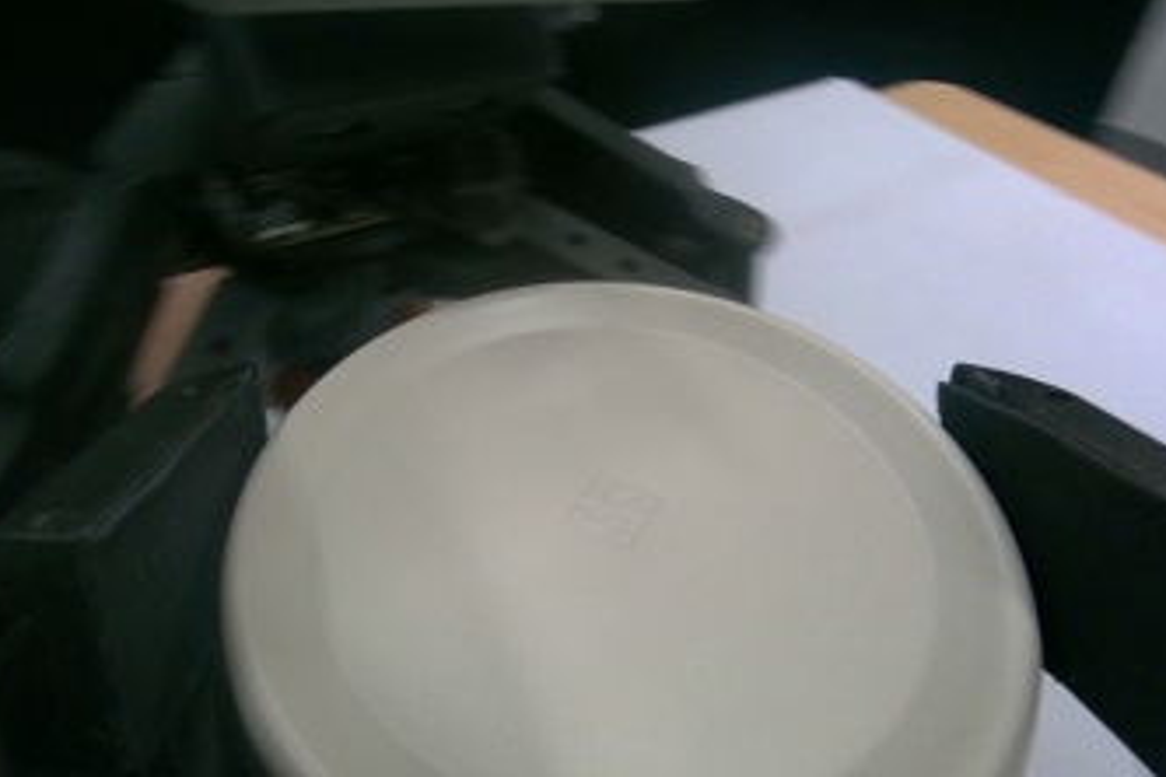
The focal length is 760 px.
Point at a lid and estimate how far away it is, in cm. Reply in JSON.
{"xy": [621, 551], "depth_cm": 7.3}
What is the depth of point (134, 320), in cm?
11.1
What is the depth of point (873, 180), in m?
0.476
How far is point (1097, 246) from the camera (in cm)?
41.3
